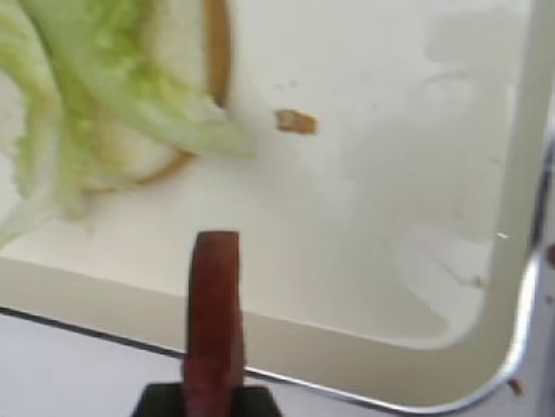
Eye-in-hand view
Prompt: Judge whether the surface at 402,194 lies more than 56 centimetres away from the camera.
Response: no

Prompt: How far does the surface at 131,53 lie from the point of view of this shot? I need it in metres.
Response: 0.213 metres

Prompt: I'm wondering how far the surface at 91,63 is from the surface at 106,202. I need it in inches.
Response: 2.3 inches

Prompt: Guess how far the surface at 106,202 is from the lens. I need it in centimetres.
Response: 25.6 centimetres

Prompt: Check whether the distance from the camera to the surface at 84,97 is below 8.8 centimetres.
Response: no

